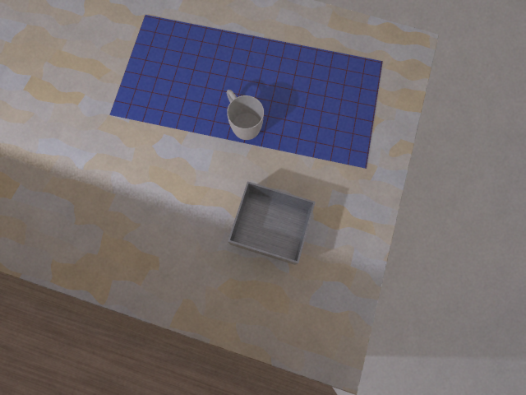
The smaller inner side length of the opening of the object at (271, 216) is 4.6 in.
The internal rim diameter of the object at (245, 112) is 2.8 in.
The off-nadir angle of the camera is 14 deg.
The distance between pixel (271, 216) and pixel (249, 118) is 8.9 in.
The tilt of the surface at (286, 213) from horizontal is 0 deg.
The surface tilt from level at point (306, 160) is 2 deg.
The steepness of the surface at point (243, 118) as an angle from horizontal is 1 deg.
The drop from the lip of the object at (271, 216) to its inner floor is 2.5 in.
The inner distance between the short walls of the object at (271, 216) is 5.2 in.
